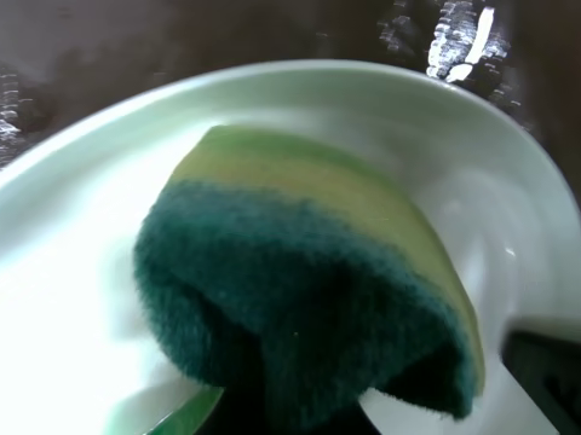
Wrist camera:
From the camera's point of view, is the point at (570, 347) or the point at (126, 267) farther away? point at (570, 347)
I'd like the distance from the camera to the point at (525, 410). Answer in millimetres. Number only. 147
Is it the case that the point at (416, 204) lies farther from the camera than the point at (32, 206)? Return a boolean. true
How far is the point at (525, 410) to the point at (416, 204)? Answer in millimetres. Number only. 100
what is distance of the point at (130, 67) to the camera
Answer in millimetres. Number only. 77
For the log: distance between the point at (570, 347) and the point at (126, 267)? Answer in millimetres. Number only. 127
